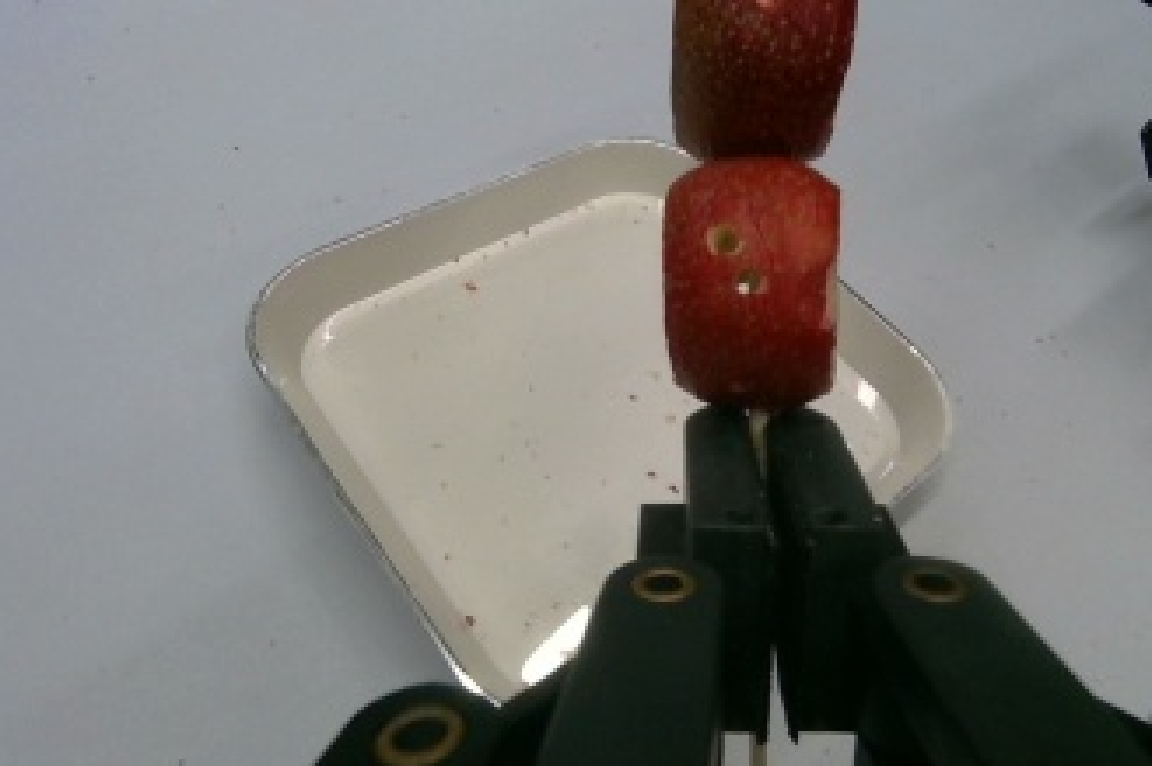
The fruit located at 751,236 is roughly 2 centimetres across.
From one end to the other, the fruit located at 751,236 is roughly 3 centimetres.
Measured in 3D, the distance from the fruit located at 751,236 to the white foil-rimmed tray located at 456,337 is 15 centimetres.
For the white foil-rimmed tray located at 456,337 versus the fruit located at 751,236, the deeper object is the white foil-rimmed tray.
